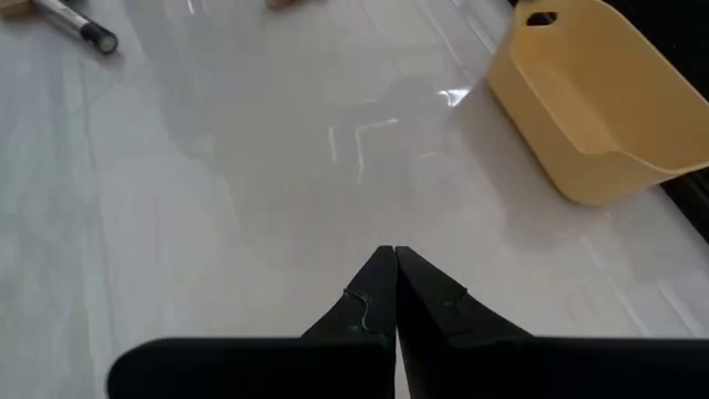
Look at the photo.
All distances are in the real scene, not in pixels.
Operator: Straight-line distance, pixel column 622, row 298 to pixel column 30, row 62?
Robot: ~381 mm
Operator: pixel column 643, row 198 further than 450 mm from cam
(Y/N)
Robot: N
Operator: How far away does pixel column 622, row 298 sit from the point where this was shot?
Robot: ~224 mm
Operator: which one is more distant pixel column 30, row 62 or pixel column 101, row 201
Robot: pixel column 30, row 62
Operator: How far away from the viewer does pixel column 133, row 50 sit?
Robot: ~226 mm
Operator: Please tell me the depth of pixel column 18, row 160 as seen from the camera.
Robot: ~178 mm
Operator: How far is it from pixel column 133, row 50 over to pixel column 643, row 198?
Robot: ~374 mm
